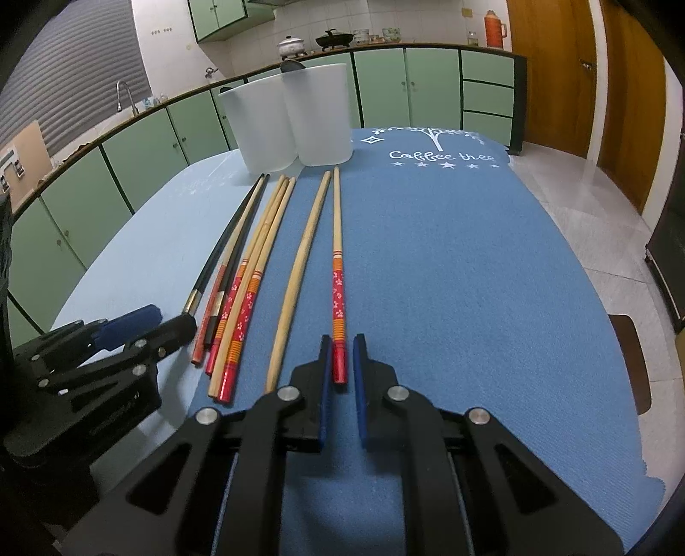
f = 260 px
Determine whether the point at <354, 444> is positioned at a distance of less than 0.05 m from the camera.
No

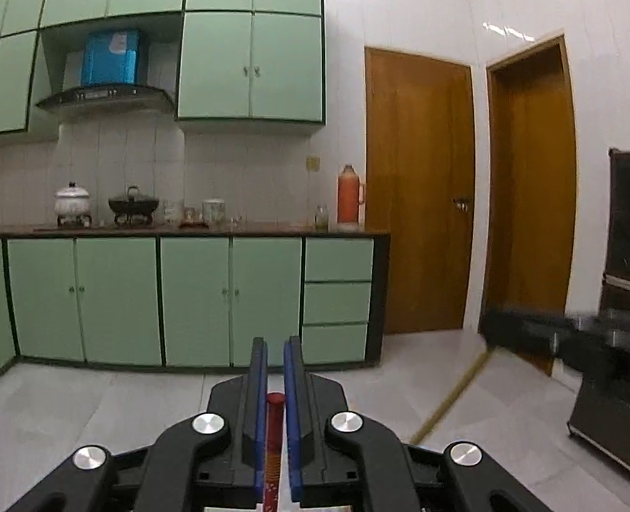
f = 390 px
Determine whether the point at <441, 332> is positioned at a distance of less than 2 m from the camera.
No

